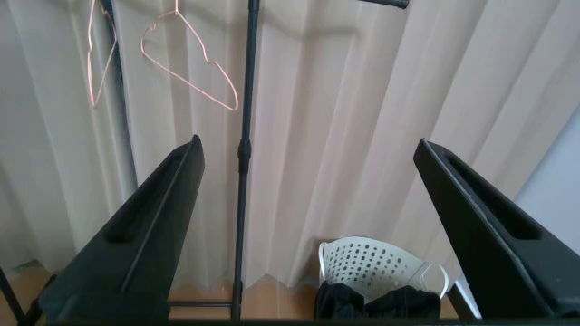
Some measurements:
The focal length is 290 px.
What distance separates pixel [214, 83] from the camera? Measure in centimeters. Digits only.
84.5
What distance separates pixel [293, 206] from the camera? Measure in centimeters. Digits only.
111.6
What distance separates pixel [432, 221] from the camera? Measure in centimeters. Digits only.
115.7
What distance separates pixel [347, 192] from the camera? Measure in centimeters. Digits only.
108.6
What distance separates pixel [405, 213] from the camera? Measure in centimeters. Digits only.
113.5
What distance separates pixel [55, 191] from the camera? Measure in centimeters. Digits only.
103.7
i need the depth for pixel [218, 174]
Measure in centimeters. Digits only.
103.5
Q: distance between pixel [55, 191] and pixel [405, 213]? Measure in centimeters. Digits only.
127.8
